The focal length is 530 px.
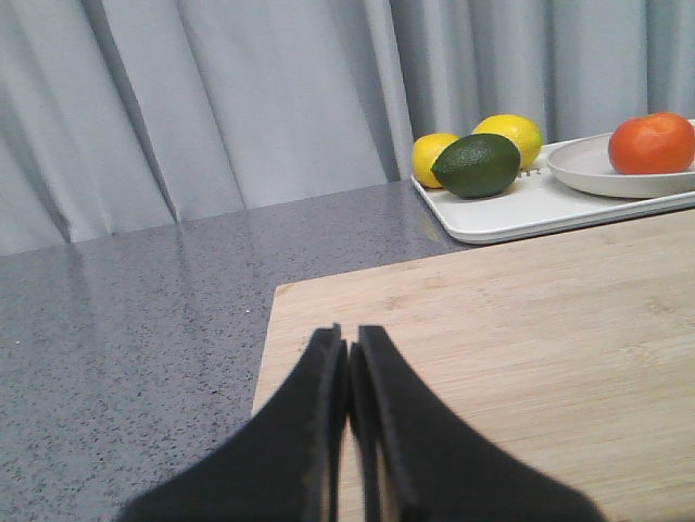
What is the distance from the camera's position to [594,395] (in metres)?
0.22

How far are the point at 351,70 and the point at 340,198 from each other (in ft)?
0.50

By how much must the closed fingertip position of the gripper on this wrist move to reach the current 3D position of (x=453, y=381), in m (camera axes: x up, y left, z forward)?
(-0.031, -0.048, 0.127)

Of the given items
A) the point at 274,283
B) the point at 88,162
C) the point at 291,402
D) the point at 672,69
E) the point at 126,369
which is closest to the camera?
the point at 291,402

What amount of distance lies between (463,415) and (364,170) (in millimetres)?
476

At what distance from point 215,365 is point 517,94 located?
0.52 meters

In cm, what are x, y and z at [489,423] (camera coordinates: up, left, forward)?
(-7.3, -5.6, 21.4)

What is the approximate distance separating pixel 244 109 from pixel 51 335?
33.8 centimetres

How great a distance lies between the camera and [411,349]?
0.898 feet

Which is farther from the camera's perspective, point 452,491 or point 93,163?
point 93,163

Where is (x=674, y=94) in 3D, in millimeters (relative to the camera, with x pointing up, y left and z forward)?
(184, -416, 688)

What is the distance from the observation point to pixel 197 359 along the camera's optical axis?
0.34 m

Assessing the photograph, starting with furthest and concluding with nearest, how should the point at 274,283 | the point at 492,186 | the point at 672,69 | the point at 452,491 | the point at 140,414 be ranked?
the point at 672,69 > the point at 492,186 > the point at 274,283 > the point at 140,414 > the point at 452,491

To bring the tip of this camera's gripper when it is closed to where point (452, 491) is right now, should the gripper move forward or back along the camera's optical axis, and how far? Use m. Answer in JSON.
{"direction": "back", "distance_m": 0.060}

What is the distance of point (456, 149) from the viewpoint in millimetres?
511

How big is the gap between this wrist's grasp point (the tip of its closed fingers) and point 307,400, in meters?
0.04

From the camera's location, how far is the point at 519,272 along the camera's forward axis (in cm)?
33.7

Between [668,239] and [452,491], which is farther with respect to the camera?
[668,239]

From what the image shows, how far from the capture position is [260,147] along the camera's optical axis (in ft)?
2.14

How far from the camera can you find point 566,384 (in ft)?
0.75

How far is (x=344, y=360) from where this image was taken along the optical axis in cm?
10.2

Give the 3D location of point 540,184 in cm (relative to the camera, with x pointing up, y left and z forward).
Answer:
(5.6, -19.7, 55.1)

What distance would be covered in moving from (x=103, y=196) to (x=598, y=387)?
0.59 meters

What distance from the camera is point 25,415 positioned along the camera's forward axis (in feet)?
1.02

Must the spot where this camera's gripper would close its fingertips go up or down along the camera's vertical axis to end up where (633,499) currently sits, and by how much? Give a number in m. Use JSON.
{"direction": "down", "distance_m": 0.049}

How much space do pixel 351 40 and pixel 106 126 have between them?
301 millimetres
